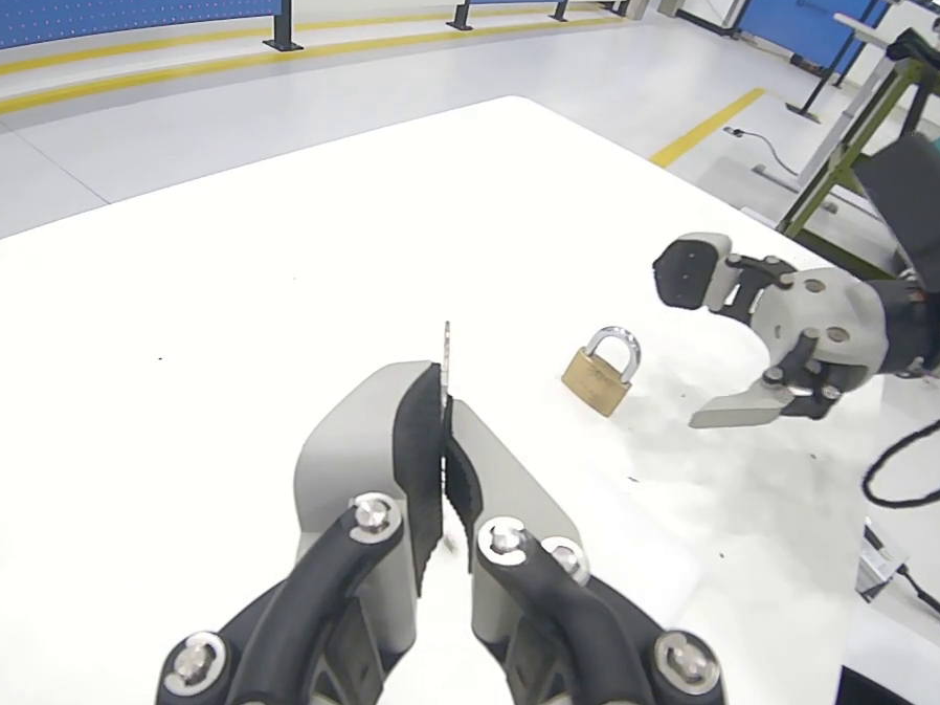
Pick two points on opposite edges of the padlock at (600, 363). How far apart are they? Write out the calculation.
True span ~ 4.2 cm
Opposite edges: (579, 349), (630, 383)
Span in pixels = sqrt((630 - 579)**2 + (383 - 349)**2) = 61 px
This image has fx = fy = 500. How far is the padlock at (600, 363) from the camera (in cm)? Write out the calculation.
Distance = focal length * true span / span in pixels = 500 * 4.2 / 61 = 34.4 cm
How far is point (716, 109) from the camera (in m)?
3.383
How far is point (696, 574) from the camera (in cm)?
29.7
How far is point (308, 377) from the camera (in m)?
0.323
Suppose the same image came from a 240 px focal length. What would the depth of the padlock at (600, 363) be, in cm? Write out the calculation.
Distance = focal length * true span / span in pixels = 240 * 4.2 / 61 = 16.5 cm
